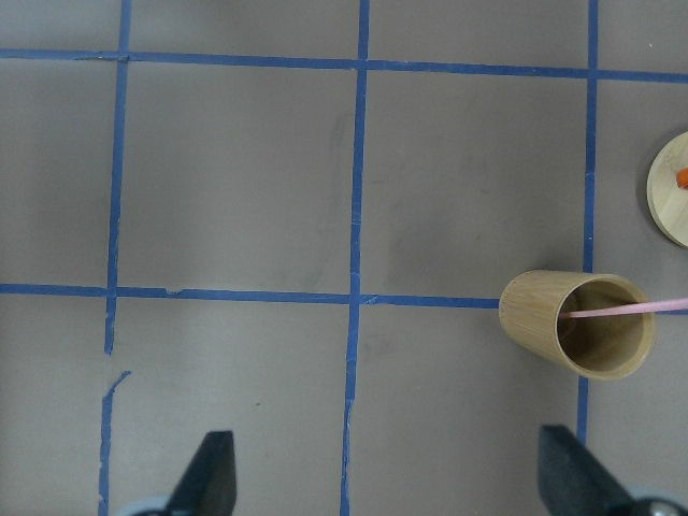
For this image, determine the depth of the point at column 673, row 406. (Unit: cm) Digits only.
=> 50.9
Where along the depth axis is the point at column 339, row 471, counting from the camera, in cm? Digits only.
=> 50.2
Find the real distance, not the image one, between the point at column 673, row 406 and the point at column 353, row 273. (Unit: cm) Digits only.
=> 35.7
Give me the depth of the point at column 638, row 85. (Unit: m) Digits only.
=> 0.509
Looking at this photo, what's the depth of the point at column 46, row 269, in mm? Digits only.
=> 500
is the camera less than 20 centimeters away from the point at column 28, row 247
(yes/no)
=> no
